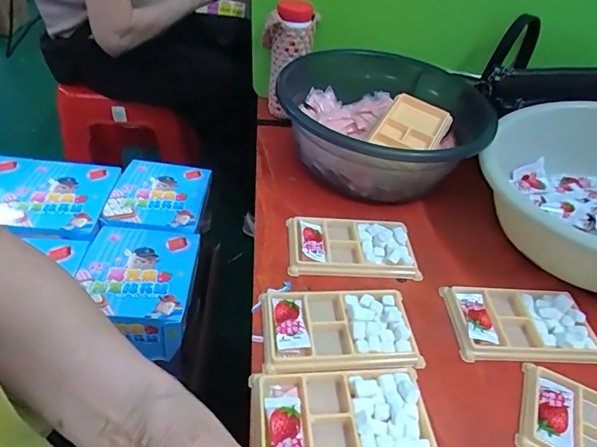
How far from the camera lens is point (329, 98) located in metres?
0.603

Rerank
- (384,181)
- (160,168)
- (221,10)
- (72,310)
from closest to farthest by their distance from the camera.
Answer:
1. (72,310)
2. (384,181)
3. (160,168)
4. (221,10)

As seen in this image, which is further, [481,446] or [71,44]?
[71,44]

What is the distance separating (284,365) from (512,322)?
0.748 ft

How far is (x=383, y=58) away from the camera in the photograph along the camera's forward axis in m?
0.569

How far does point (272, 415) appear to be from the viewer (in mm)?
307

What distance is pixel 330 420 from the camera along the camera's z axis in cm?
31.3

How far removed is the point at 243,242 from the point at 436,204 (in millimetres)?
884

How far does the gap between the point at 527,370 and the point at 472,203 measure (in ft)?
0.629

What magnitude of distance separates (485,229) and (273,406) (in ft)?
1.048

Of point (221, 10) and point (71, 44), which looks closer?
point (71, 44)

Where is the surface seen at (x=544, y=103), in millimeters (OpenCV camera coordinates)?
(309, -150, 524)

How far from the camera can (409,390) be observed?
0.328 m

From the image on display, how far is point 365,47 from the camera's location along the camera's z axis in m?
0.547

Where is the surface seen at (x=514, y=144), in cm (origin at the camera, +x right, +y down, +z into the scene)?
(28.2, -10.3, 54.5)

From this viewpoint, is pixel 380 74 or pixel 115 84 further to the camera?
pixel 115 84

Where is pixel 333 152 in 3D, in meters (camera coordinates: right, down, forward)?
(0.039, -0.080, 0.473)

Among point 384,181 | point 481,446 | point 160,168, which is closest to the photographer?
point 481,446

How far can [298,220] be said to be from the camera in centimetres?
46.2

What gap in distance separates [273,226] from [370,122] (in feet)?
0.744

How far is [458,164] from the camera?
18.28 inches

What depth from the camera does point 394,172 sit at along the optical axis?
0.469 meters

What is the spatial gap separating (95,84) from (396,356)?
3.557 feet
